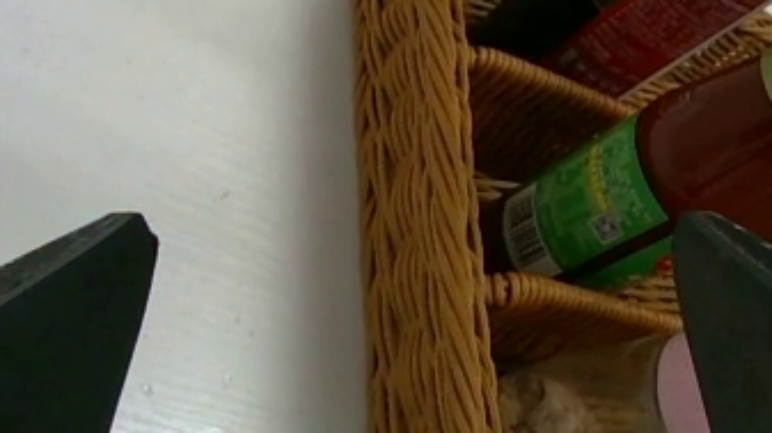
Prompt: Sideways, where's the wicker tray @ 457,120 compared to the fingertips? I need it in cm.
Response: 1.1 centimetres to the right

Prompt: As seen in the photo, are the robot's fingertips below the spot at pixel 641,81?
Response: yes

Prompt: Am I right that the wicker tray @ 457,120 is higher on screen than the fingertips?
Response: yes

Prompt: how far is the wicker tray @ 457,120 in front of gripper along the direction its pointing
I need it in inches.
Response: 4.0 inches

